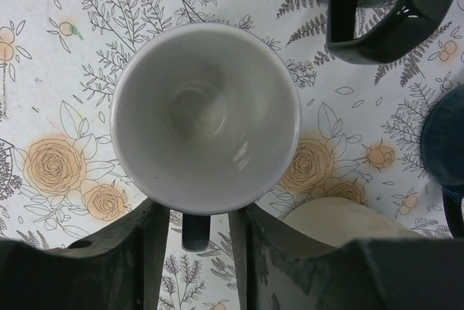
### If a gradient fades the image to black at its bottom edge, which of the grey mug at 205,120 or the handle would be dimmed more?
the handle

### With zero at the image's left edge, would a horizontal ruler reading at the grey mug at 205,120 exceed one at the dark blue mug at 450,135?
no

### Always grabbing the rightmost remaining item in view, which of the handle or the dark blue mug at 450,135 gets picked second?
the handle

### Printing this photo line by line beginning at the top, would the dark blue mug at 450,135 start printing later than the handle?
no

